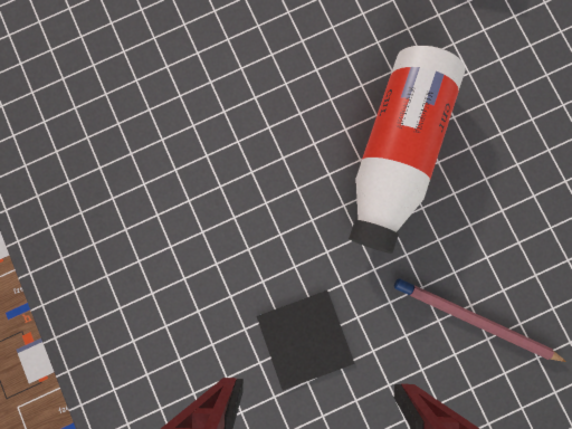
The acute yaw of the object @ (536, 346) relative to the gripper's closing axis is 23°.
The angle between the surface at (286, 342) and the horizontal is 0°.
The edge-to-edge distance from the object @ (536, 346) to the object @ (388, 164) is 2.3 cm.
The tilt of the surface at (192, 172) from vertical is 90°.
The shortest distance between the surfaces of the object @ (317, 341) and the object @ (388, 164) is 3.9 cm.
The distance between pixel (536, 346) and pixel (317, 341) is 14.7 cm.
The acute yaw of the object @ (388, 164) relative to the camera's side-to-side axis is 71°.
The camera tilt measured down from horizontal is 84°.
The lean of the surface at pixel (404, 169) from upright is 85°.
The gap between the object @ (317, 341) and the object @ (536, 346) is 4.4 cm.
